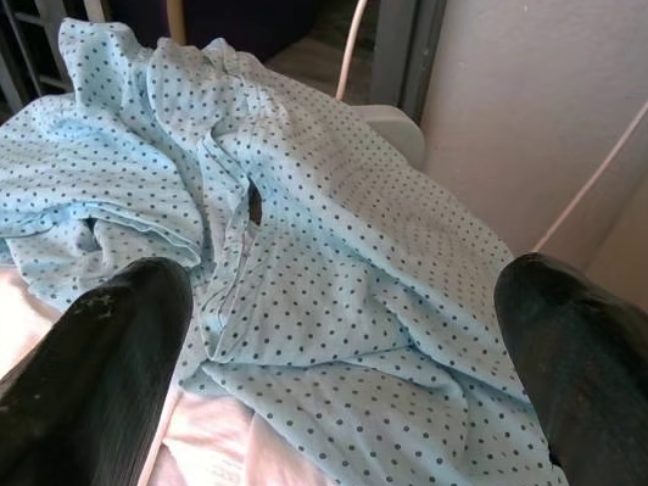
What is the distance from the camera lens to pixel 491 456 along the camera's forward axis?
0.18 meters

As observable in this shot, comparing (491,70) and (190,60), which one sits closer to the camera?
(190,60)

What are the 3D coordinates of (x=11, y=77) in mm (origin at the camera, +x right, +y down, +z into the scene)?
(-639, -339, 1001)

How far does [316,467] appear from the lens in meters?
0.17

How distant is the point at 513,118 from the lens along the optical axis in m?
0.75

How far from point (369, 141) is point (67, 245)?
0.21 metres

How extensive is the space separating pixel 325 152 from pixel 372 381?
117 millimetres

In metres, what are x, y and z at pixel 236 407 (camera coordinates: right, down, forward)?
(-0.033, 0.061, 0.182)

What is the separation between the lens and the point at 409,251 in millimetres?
237

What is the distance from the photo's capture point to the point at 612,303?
7.4 cm

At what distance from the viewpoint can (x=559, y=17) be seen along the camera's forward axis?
0.64 m

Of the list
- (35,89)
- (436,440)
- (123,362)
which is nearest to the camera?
(123,362)

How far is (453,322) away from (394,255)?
4.0cm

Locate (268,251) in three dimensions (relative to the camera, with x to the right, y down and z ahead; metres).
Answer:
(-0.025, 0.004, 0.222)

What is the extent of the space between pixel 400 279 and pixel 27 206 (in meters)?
0.18

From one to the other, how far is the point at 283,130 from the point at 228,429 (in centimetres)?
14.0

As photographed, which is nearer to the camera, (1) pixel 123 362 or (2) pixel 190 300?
(1) pixel 123 362

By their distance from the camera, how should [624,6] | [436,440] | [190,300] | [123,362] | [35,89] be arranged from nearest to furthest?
[123,362] → [190,300] → [436,440] → [624,6] → [35,89]

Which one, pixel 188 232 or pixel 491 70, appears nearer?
pixel 188 232

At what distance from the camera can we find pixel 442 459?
0.565 feet

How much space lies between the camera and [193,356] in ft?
0.62

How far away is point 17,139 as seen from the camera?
281mm

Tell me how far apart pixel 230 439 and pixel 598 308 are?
0.464 ft
